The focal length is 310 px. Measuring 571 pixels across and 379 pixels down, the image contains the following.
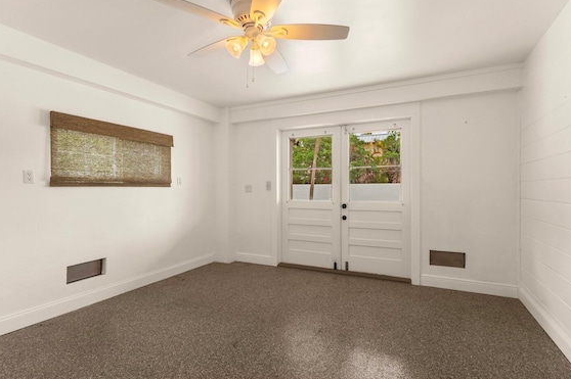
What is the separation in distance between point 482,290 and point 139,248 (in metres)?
4.02

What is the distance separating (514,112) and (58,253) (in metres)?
4.88

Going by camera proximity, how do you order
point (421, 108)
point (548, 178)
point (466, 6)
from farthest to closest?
point (421, 108) → point (548, 178) → point (466, 6)

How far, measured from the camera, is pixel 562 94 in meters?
2.26

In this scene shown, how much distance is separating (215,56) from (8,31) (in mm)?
1622

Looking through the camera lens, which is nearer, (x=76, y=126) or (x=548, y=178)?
(x=548, y=178)

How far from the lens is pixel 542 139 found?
263 cm

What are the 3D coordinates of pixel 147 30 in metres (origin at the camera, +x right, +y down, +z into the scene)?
(-1.12, -1.30, 2.49)

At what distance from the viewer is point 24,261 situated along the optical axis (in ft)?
8.99

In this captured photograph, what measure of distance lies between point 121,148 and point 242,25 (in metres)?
2.28

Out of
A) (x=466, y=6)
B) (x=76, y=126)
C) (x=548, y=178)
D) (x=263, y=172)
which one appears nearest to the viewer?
(x=466, y=6)

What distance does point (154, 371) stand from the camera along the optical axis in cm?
207

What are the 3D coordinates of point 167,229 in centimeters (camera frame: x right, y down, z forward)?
(-159, 53, 421)

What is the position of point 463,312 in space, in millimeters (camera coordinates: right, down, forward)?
(1694, 1167, 2973)

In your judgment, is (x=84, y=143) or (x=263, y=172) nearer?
(x=84, y=143)

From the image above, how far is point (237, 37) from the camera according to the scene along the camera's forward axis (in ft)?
7.15

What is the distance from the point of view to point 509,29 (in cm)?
246

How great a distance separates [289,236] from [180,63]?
9.21 feet

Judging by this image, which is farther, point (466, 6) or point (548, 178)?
point (548, 178)

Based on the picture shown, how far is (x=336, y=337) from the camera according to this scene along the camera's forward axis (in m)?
2.50

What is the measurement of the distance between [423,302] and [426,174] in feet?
4.89

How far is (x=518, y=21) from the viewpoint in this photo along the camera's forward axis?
7.70 ft

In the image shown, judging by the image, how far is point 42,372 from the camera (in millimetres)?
2075
